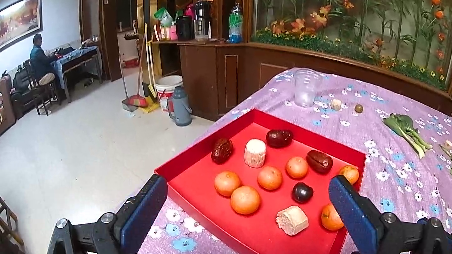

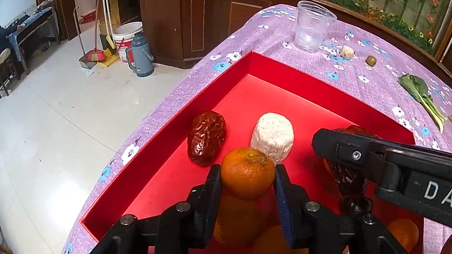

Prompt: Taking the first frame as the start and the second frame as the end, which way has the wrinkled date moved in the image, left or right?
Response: left

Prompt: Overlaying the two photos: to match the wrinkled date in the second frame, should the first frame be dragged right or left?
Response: left

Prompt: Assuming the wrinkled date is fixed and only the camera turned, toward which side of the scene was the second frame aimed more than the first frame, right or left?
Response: right

